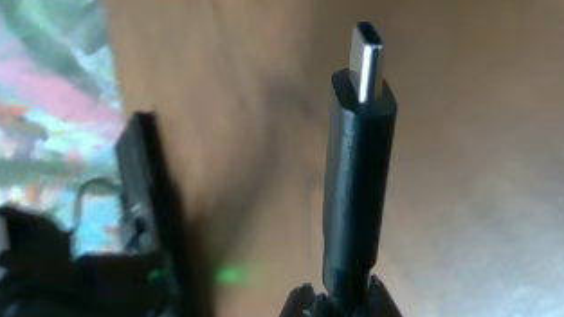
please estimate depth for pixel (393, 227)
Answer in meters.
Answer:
0.345 meters
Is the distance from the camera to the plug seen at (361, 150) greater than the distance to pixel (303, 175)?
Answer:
no
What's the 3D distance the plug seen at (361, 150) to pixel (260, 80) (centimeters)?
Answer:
41.1 centimeters
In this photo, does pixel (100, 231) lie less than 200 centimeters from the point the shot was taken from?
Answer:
yes
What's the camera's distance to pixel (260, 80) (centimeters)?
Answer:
48.4 centimeters
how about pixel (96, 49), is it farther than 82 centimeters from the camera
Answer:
yes
